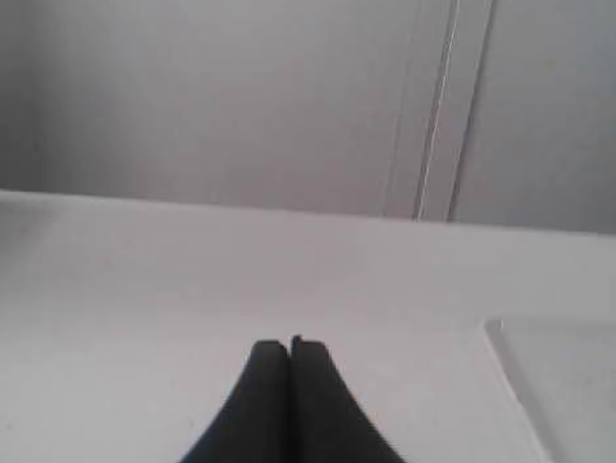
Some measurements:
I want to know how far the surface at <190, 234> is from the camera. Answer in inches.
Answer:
Looks like 26.5 inches.
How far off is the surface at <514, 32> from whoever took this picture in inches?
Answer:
Around 40.7 inches.
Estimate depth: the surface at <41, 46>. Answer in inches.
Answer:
Looks like 39.4 inches.
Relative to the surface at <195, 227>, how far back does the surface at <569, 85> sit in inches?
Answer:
Around 15.4 inches, I think.
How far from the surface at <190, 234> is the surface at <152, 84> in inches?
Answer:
About 17.8 inches, straight-line.
